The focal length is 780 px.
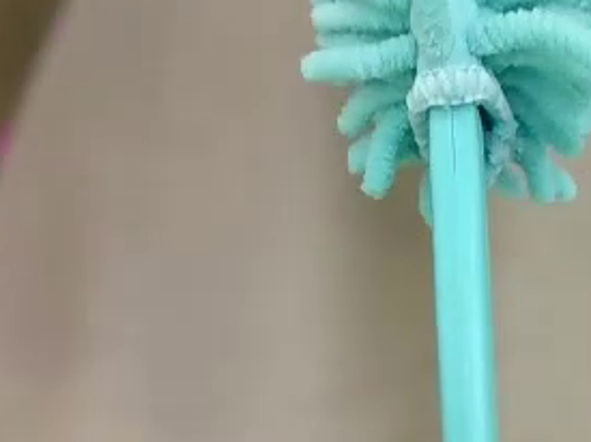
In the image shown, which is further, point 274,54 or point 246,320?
point 274,54

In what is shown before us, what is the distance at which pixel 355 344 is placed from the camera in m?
0.42

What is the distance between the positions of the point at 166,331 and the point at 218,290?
0.04 meters

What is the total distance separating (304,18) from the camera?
0.48m

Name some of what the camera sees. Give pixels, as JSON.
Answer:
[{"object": "thin handle", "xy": [467, 398]}]

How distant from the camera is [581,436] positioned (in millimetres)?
393

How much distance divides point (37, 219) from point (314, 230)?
0.543 feet

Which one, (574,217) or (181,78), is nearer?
(574,217)

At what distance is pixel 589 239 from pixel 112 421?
0.947 feet

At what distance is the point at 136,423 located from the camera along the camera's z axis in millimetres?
411

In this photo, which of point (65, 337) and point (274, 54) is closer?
point (65, 337)

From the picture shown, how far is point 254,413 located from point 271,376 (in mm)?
22

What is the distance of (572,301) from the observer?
417 mm

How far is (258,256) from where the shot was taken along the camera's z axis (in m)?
0.43

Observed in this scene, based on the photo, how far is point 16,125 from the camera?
0.47m

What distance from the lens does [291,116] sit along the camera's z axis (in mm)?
458

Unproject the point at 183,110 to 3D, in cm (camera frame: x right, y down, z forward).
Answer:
(-6.8, -6.6, 46.4)

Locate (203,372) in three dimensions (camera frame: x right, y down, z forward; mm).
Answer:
(-51, 81, 417)
